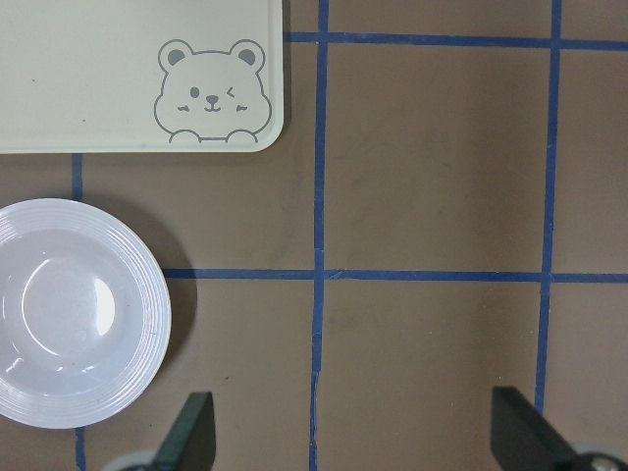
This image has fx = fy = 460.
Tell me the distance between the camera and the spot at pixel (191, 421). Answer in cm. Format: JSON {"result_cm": 12.6}
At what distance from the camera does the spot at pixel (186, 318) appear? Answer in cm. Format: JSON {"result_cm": 47.1}
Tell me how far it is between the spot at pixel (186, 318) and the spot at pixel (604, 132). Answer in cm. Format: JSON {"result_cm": 47.0}
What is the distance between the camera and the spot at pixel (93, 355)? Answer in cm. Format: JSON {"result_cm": 46.2}
